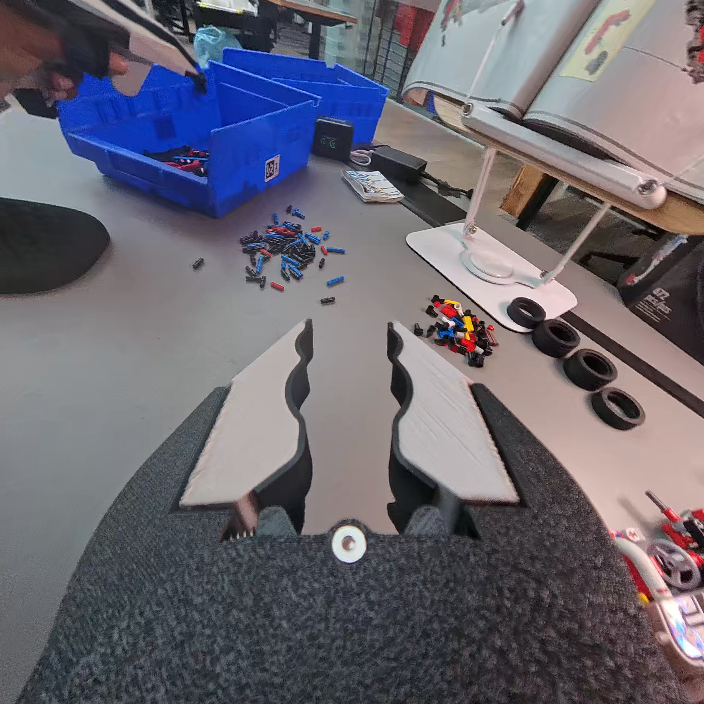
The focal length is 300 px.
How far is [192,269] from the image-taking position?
32.5cm

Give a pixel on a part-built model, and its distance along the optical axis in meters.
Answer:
(673, 554), 0.171 meters

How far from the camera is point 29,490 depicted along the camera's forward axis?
0.178 meters

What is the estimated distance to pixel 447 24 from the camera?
0.348 meters

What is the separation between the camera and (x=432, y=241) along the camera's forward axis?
0.456 m

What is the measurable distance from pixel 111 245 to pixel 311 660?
1.364 ft

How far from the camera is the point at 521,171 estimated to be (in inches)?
87.17

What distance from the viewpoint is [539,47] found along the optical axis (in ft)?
0.897

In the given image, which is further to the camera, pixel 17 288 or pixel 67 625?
pixel 17 288

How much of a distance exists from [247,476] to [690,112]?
38.4cm

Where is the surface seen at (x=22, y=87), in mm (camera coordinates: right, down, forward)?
(-303, -243, 274)

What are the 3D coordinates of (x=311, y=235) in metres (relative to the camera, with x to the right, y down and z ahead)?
(-0.055, -0.159, 0.403)

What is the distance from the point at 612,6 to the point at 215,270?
0.416m

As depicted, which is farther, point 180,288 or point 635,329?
point 635,329

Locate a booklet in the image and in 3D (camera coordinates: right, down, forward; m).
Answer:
(372, 185), at (0.036, -0.296, 0.530)

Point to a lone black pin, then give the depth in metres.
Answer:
(328,300), 0.328 metres

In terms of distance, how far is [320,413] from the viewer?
0.800 ft

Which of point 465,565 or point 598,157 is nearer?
point 465,565

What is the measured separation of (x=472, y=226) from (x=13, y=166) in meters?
0.628

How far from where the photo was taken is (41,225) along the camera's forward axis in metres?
0.296
